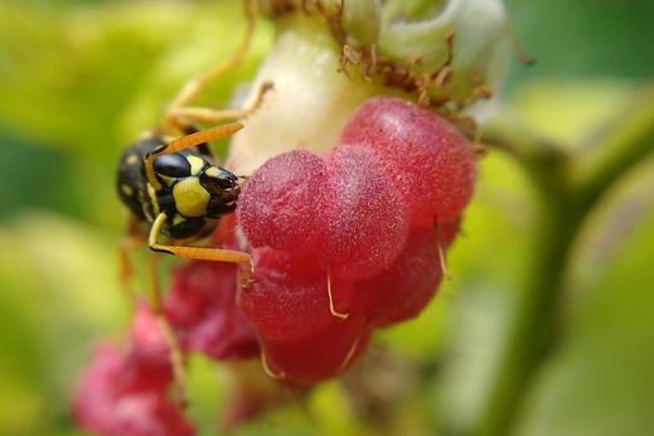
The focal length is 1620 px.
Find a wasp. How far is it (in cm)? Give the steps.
Location: (184, 183)
Opposite edges: (180, 391), (248, 5)
Apparent size = √((248 − 180)² + (391 − 5)²) = 392 px
True size ≈ 1.6 cm
Depth = focal length × true size / apparent size = 1620 × 1.6 / 392 = 6.6 cm
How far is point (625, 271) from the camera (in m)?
0.087
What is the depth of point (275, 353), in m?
0.064
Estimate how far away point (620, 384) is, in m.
0.086
